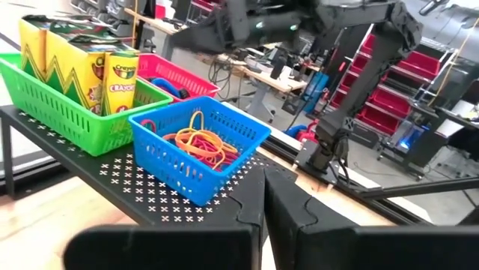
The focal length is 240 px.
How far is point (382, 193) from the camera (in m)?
0.615
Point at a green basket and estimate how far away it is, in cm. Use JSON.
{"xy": [99, 133], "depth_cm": 23.0}
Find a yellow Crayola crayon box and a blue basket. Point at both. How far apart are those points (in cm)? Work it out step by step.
Yellow Crayola crayon box: at (120, 61), depth: about 24.8 cm
Blue basket: at (190, 177), depth: about 22.7 cm
Offset across the image: about 13.9 cm
Depth offset = 24.8 - 22.7 = 2.1 cm
Total distance = sqrt(offset across the image^2 + depth offset^2) = sqrt(13.9^2 + 2.1^2) = 14.1 cm
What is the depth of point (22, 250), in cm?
27.7
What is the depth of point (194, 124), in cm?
35.3
